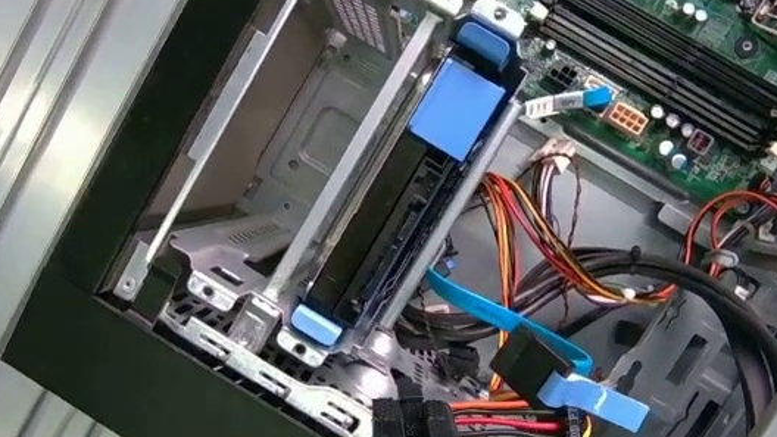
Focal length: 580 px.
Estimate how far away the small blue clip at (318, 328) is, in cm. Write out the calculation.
Physical span ≈ 1.7 cm
Opposite edges: (292, 313), (338, 340)
Span in the image = √((338 − 292)² + (340 − 313)²) = 53 px
Distance = focal length × physical span ÷ span in the image = 580 × 1.7 ÷ 53 = 18.6 cm
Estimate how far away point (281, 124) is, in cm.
34.2
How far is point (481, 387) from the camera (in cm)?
29.9
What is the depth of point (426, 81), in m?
0.194
